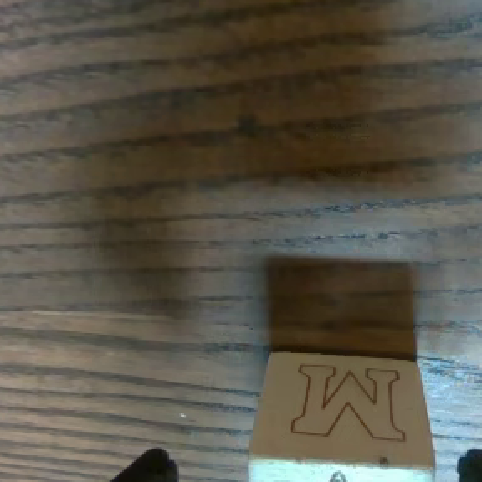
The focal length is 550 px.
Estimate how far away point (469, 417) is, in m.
0.117
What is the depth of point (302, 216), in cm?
9.9
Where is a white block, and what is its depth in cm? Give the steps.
Pixel: (342, 439)
Opposite edges: (249, 458), (433, 471)
Size in pixels = sqrt((433 - 249)^2 + (471 - 458)^2) = 184 px
True size ≈ 2.9 cm
Depth = focal length * true size / size in pixels = 550 * 2.9 / 184 = 8.7 cm
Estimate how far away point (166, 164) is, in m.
0.097
